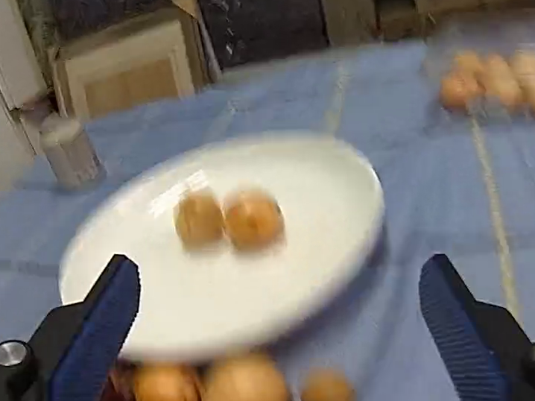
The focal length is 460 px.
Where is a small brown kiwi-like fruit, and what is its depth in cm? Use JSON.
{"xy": [254, 220], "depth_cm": 32.5}
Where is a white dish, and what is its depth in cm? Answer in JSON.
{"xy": [212, 301], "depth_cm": 30.2}
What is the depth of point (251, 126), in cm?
57.2
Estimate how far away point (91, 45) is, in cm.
153.0
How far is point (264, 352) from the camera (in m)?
0.257
